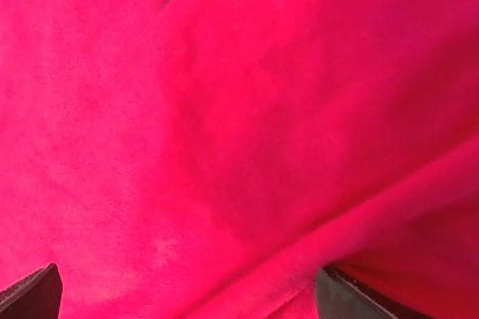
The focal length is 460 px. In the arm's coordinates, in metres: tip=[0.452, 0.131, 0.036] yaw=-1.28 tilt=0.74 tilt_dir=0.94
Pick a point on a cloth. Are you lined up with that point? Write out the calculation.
Cloth: pixel (196, 118)
Going straight down, the gripper lands at: (217, 256)
Error right in the picture ≈ -0.008 m
Error up in the picture ≈ 0.048 m
Picture right, in the arm's axes = (cos(yaw), sin(yaw)) = (cos(-1.28), sin(-1.28)) = (0.287, -0.958)
Picture up, in the arm's axes = (-sin(yaw), cos(yaw)) = (0.958, 0.287)
Move = error right · picture right + error up · picture up = -0.008 · (0.287, -0.958) + 0.048 · (0.958, 0.287) = (0.044, 0.021) m
New position = tip + move = (0.452, 0.131) + (0.044, 0.021) = (0.496, 0.152) m
Length of the move = √(0.044² + 0.021²) = 0.049 m
Lined up (within 0.02 m)? 0.049 ≥ 0.02, so no
